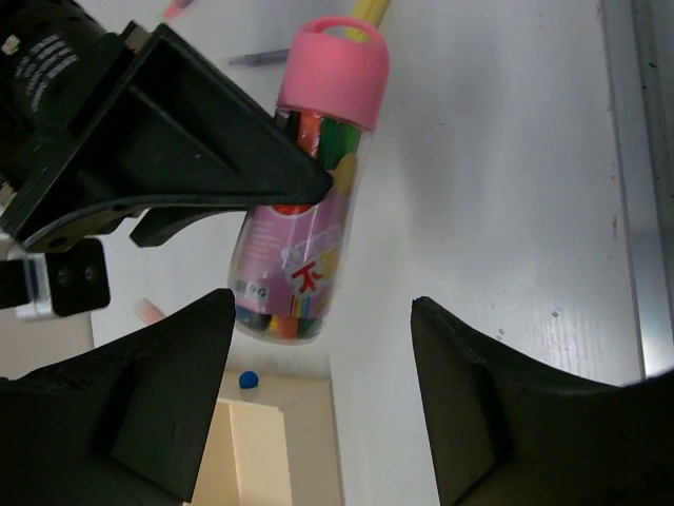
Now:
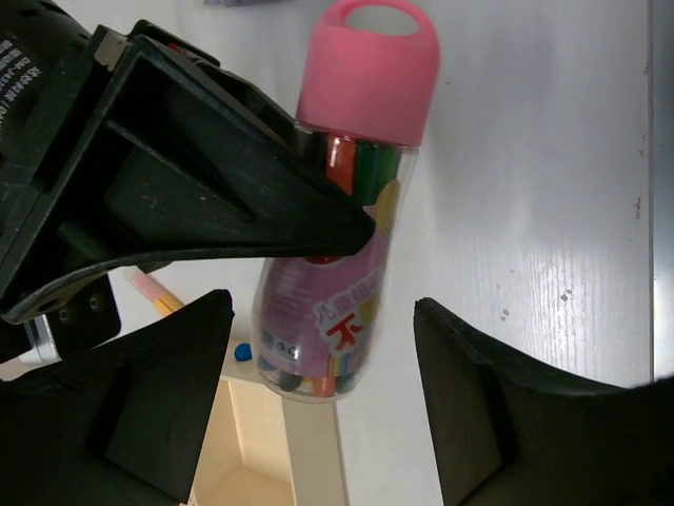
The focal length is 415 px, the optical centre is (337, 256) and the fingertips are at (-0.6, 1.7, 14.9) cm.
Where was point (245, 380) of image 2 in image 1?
[247, 402]
